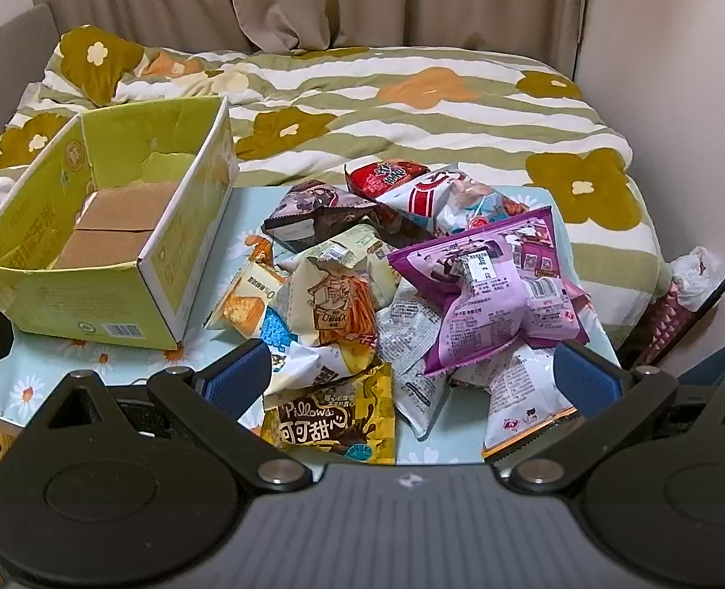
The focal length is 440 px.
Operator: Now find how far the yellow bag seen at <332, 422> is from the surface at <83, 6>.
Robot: 73.7 inches or so.
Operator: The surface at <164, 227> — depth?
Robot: That's 14.1 inches.
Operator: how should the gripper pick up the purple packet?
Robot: pinch it gently, don't crush the contents
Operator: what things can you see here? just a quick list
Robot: snack packets, open green box, patterned bedding, curtain, gripper
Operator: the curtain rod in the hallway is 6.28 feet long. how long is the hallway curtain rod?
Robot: the hallway curtain rod is 6.28 feet long.
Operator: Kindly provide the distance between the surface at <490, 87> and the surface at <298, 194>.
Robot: I'd say 36.2 inches.
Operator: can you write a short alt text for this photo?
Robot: a robot gripper reaches toward a pile of snack packets beside an open box, with a bed behind them.
